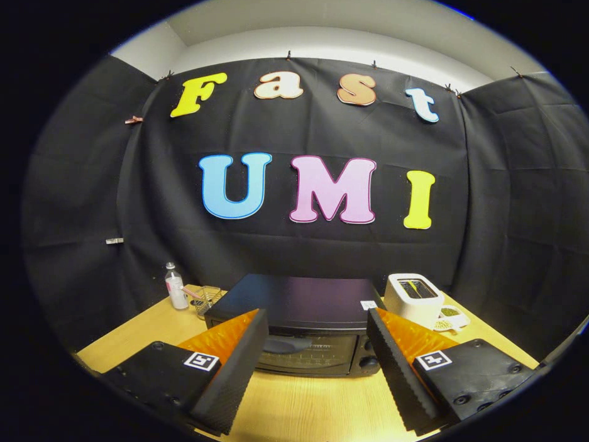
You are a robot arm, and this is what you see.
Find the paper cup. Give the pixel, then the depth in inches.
No paper cup in this image
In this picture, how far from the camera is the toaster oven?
Approx. 10.4 inches
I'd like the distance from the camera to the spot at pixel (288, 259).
Approx. 32.7 inches
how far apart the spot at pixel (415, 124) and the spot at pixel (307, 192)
Approx. 28.5 inches
